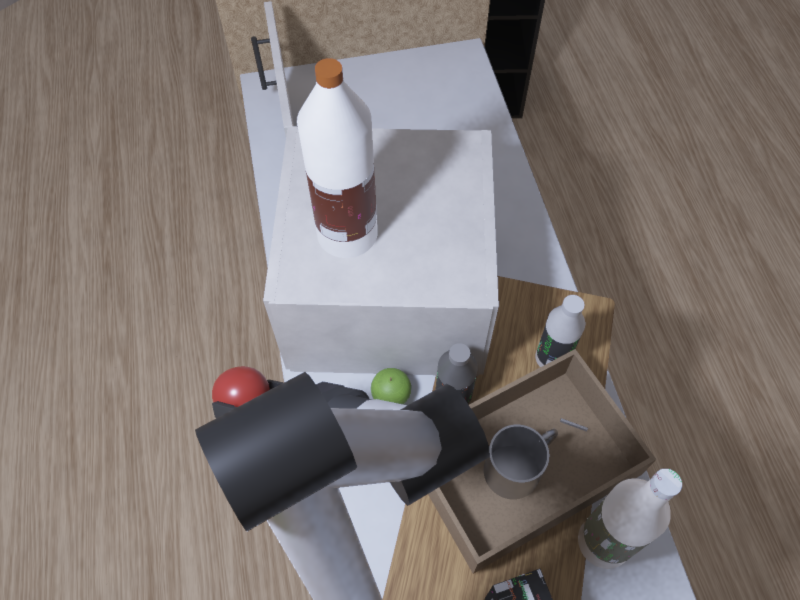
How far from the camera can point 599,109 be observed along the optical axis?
7.640 feet

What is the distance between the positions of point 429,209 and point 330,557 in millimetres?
636

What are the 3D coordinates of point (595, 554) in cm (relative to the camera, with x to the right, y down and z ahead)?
(27.0, 35.2, 102.7)

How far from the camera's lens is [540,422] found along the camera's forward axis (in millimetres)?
1168

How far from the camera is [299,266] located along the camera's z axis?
1.05 metres

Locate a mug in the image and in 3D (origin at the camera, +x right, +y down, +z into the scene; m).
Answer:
(517, 460), at (0.179, 0.245, 1.134)

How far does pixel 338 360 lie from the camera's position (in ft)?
3.85

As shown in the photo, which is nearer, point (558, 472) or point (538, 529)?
point (538, 529)

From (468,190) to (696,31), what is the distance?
180.7 centimetres

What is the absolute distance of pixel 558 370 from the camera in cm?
117.5

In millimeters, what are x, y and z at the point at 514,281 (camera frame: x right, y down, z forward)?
(200, -32, 1301)

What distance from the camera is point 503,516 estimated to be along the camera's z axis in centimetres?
109.6

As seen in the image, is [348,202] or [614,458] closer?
[348,202]

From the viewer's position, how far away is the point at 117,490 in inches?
68.35

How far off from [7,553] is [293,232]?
1145 mm

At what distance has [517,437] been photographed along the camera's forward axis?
3.643ft

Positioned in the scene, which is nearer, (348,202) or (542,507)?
(348,202)

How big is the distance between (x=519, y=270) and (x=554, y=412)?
0.885ft
